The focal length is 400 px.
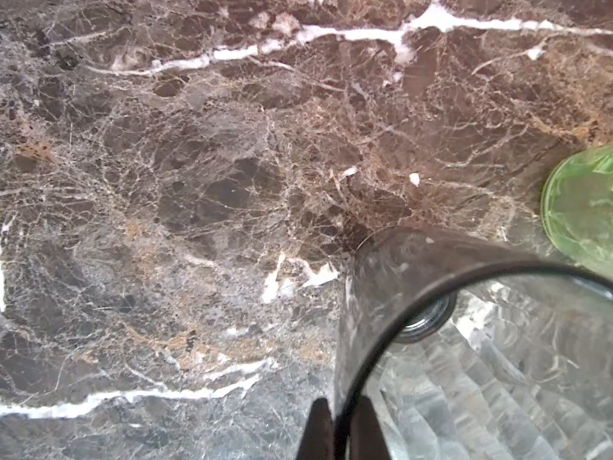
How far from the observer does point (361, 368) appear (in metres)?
0.087

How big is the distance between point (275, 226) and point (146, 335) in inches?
3.59

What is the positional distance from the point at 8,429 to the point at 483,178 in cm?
29.3

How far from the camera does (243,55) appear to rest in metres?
0.220

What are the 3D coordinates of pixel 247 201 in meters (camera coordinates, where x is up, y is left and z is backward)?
(0.016, 0.032, -0.228)

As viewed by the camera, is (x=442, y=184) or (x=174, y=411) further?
(x=174, y=411)

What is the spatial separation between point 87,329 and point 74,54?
141 mm

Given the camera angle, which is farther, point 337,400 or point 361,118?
point 361,118

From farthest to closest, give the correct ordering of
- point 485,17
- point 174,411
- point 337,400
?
point 174,411
point 485,17
point 337,400

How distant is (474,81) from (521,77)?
0.088ft

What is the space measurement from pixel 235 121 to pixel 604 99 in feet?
0.687

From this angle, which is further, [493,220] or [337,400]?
[493,220]

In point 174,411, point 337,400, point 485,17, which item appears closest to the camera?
point 337,400

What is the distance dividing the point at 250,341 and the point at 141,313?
0.203 feet

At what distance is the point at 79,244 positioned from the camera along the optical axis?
0.774 feet

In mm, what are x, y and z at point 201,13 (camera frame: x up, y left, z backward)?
(112, 57, -219)

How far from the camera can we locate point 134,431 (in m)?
0.245

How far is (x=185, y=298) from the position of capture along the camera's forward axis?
0.236m

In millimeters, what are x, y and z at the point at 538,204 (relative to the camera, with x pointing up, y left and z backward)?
(14, -132, -219)

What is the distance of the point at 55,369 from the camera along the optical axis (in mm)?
244

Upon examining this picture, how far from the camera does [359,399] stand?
91mm

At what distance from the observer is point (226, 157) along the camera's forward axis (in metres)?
0.226

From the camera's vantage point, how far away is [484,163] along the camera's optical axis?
218 millimetres
